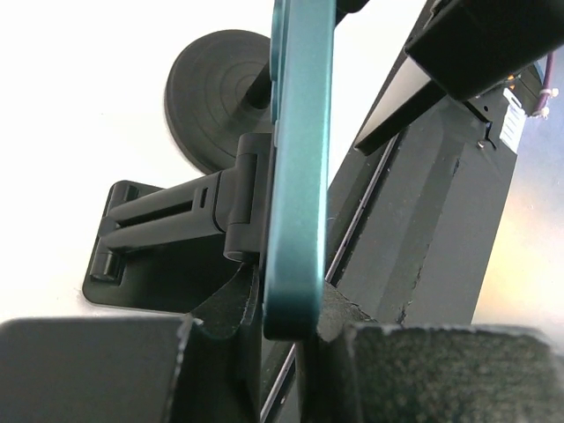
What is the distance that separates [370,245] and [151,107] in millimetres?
180

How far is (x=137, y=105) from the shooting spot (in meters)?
0.21

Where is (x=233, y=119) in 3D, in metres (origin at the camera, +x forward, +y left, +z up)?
(0.216, 0.032, 0.061)

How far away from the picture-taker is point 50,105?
0.629ft

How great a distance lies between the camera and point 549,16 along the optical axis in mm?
72

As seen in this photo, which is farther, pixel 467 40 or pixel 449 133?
pixel 449 133

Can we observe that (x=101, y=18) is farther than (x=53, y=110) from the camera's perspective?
Yes

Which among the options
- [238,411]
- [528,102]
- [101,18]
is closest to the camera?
[238,411]

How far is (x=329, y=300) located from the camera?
0.09 meters

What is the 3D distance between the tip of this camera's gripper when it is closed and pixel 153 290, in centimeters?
8.3

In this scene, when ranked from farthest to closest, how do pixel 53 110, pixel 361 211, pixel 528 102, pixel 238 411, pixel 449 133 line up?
pixel 528 102 > pixel 449 133 > pixel 361 211 > pixel 53 110 > pixel 238 411

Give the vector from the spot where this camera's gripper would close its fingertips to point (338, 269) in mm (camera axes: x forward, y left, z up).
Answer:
(102, -41, -21)

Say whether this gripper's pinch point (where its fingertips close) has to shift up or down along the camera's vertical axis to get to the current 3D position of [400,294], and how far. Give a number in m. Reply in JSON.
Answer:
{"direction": "down", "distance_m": 0.042}

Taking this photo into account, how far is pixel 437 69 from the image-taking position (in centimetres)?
9.2

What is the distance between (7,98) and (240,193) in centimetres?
15.4

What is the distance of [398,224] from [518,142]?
7.91 inches

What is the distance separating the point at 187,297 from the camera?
19.5 cm

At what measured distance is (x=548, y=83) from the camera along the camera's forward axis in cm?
40.8

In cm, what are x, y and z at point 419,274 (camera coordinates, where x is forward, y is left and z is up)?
(27.4, -10.8, -4.6)

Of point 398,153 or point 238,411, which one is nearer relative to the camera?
point 238,411

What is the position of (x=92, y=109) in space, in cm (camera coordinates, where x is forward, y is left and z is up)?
(20.1, 11.2, 6.3)

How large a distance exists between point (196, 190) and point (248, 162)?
0.095 feet

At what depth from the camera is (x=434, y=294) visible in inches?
10.87

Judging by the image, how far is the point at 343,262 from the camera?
254 millimetres

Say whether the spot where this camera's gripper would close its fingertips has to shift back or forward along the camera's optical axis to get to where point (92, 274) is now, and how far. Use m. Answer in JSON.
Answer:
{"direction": "forward", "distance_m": 0.028}

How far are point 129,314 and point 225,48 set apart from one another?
6.88 inches
